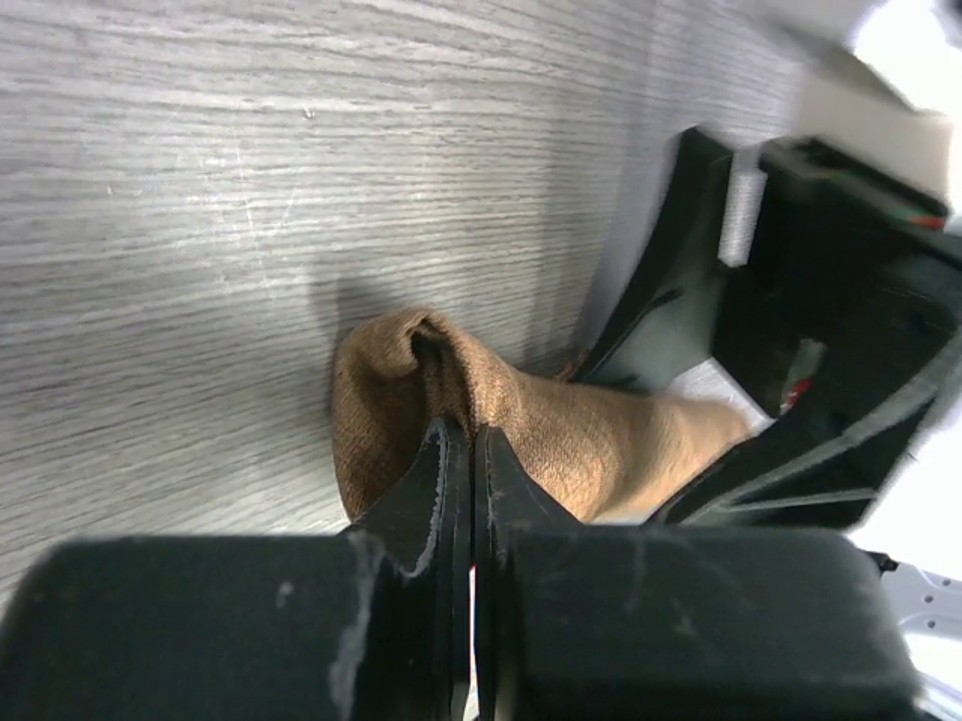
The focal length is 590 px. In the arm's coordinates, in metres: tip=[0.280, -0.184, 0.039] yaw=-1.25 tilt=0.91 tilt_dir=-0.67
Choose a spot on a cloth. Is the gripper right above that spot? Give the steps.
Cloth: at (609, 451)
Where the gripper would land: (395, 399)
Error right in the picture: about 0.056 m
Error up in the picture: about -0.027 m
Picture right, in the arm's axes = (cos(yaw), sin(yaw)) = (cos(-1.25), sin(-1.25)) = (0.315, -0.949)
Picture up, in the arm's axes = (-sin(yaw), cos(yaw)) = (0.949, 0.315)
Move = error right * picture right + error up * picture up = 0.056 * (0.315, -0.949) + (-0.027) * (0.949, 0.315) = (-0.008, -0.062) m
Target = tip + move = (0.280, -0.184) + (-0.008, -0.062) = (0.272, -0.246) m
Distance to move = sqrt((-0.008)^2 + (-0.062)^2) = 0.063 m
Lined up (within 0.02 m)? 0.063 >= 0.02, so no
